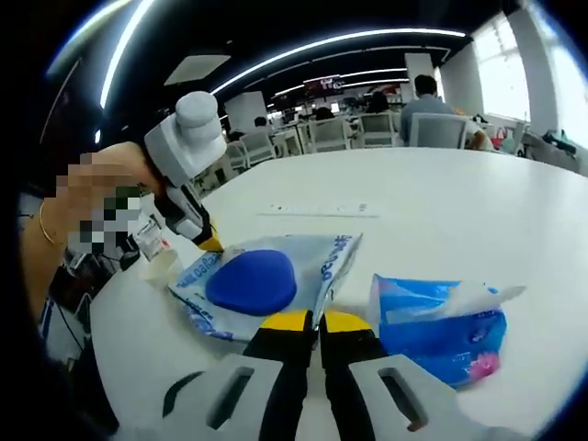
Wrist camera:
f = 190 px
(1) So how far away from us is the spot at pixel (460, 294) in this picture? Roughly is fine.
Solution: approximately 0.10 metres
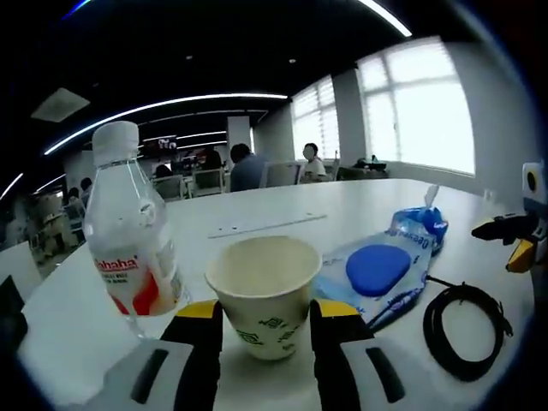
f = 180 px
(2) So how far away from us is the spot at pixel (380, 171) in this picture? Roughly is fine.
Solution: approximately 1.94 metres
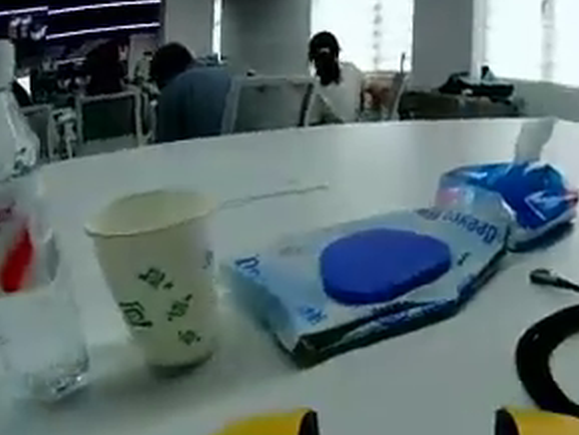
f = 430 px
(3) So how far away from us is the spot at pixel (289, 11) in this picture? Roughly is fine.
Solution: approximately 5.11 metres
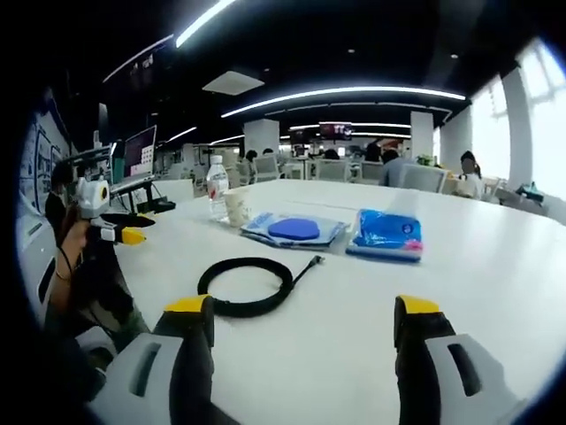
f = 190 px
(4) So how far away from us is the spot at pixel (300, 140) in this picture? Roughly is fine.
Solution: approximately 3.87 metres
